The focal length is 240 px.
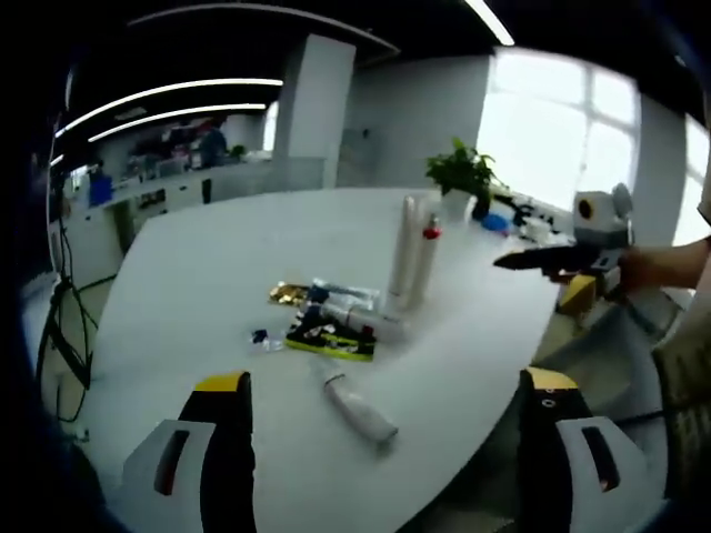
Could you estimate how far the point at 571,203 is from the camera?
1641mm

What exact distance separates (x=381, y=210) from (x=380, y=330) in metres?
0.73

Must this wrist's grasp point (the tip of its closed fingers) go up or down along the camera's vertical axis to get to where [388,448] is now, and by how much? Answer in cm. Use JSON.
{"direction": "down", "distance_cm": 11.9}

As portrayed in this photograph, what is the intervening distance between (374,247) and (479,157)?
0.82m

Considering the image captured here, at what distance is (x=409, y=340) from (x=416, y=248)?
0.13 meters

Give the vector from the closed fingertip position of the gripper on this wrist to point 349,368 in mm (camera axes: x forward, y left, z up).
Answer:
(144, 33, -64)

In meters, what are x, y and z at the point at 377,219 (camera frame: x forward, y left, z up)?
(0.819, 0.006, 0.191)

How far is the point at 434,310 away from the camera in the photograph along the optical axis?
0.40 meters

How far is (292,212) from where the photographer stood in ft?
2.55

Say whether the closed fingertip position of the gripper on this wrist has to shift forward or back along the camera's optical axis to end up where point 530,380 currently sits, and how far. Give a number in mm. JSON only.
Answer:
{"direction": "back", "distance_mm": 40}

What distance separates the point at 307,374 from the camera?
24.9 centimetres

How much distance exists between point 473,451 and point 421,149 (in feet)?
9.66

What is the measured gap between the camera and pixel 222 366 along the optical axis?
0.23m

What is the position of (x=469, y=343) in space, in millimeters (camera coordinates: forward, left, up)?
(330, -138, -107)

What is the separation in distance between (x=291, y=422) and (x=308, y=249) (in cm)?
40.9

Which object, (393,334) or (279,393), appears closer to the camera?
(279,393)

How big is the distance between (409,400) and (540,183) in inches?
96.40

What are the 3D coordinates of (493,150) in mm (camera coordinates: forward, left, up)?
(2020, -1205, 1289)

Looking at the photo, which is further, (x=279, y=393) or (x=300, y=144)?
(x=300, y=144)

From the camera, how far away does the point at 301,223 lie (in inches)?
27.16

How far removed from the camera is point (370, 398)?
235 millimetres

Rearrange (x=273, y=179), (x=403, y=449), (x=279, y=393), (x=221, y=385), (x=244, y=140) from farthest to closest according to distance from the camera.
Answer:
1. (x=244, y=140)
2. (x=273, y=179)
3. (x=279, y=393)
4. (x=403, y=449)
5. (x=221, y=385)

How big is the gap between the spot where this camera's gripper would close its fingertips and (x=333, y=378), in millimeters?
120

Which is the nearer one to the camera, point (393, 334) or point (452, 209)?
point (393, 334)

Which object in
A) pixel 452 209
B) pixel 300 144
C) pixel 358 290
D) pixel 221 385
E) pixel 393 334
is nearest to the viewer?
pixel 221 385

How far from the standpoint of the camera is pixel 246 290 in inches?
14.36

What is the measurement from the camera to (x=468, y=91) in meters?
1.92
